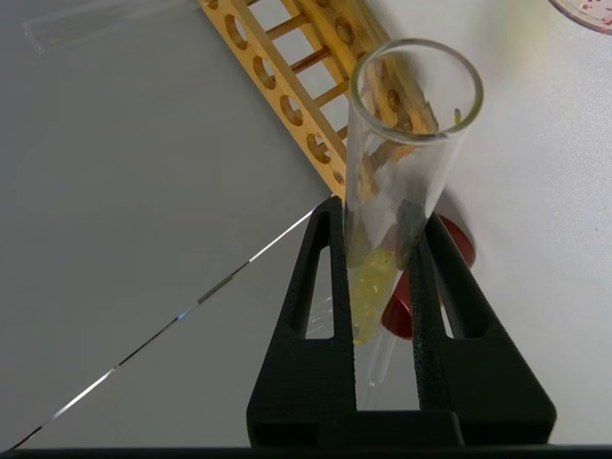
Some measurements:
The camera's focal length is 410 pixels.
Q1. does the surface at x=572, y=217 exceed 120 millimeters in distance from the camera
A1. Yes

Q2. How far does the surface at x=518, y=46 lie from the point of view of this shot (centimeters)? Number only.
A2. 21.4

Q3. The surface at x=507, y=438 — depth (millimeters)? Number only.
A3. 64

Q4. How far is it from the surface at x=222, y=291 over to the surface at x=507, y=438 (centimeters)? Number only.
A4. 41.0

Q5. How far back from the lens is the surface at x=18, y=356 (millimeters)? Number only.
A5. 393

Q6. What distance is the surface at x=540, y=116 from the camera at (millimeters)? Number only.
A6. 228

